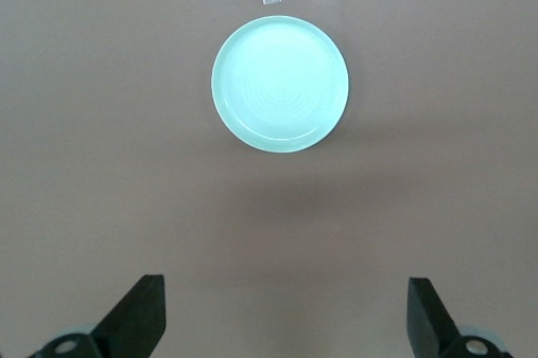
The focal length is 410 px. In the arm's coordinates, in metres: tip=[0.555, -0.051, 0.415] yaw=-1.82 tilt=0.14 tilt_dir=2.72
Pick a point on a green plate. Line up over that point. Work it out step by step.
Green plate: pixel (279, 84)
Spot straight below the gripper: (312, 106)
Error right in the image ≈ -0.045 m
Error up in the image ≈ 0.032 m
Image right, in the arm's axes = (cos(yaw), sin(yaw)) = (cos(-1.82), sin(-1.82)) = (-0.247, -0.969)
Image up, in the arm's axes = (-sin(yaw), cos(yaw)) = (0.969, -0.247)
Move = error right × image right + error up × image up = -0.045 × (-0.247, -0.969) + 0.032 × (0.969, -0.247) = (0.042, 0.036) m
New position = tip + move = (0.555, -0.051) + (0.042, 0.036) = (0.597, -0.015) m
Distance to move = √(0.042² + 0.036²) = 0.055 m
Lined up to begin with (within 0.02 m)? 0.055 ≥ 0.02, so no
